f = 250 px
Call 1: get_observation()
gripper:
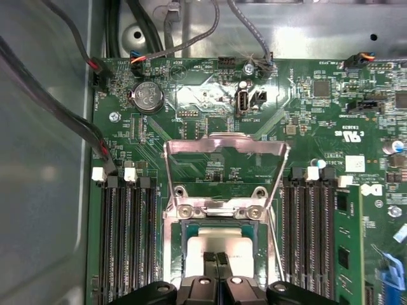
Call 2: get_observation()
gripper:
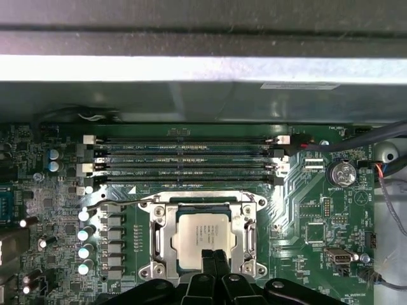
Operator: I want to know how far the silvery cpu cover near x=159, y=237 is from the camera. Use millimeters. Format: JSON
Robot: {"result_mm": 193}
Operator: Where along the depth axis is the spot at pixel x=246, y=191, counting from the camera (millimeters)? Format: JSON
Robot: {"result_mm": 200}
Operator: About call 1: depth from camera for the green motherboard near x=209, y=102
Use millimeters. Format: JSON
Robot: {"result_mm": 178}
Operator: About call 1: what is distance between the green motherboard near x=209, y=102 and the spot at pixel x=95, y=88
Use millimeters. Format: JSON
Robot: {"result_mm": 81}
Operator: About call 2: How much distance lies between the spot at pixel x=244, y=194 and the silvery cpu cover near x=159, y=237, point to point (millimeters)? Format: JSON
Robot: {"result_mm": 74}
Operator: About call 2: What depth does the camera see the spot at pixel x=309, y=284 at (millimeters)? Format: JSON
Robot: {"result_mm": 205}
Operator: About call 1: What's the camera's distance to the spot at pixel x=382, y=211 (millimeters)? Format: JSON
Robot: {"result_mm": 172}
